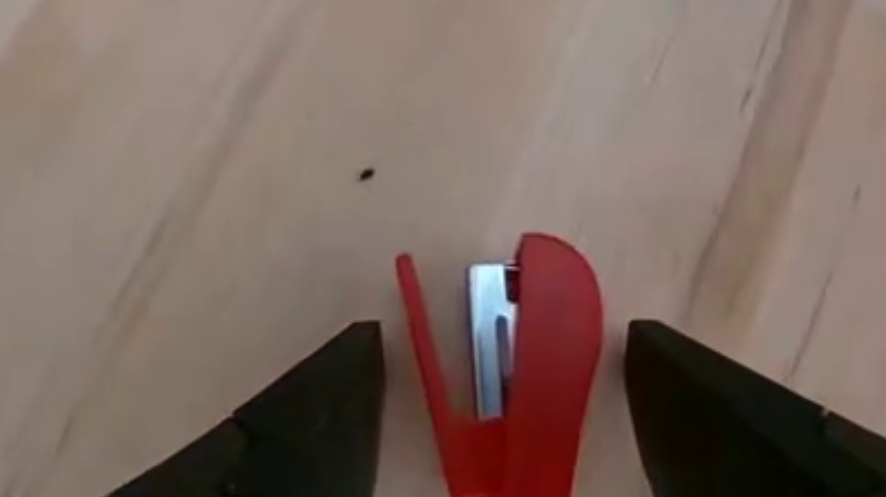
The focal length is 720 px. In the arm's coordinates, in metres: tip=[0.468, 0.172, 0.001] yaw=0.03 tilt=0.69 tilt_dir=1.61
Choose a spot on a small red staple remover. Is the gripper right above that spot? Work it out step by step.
Small red staple remover: at (509, 448)
Spot straight below the gripper: (511, 346)
Error right in the image ≈ -0.001 m
Error up in the image ≈ -0.015 m
Image right, in the arm's axes = (cos(yaw), sin(yaw)) = (cos(0.03), sin(0.03)) = (1.000, 0.030)
Image up, in the arm's axes = (-sin(yaw), cos(yaw)) = (-0.030, 1.000)
Move = error right * image right + error up * image up = -0.001 * (1.000, 0.030) + (-0.015) * (-0.030, 1.000) = (-0.001, -0.015) m
New position = tip + move = (0.468, 0.172) + (-0.001, -0.015) = (0.467, 0.157) m
Length of the move = sqrt((-0.001)^2 + (-0.015)^2) = 0.015 m
Lined up (within 0.02 m)? 0.015 < 0.02, so yes
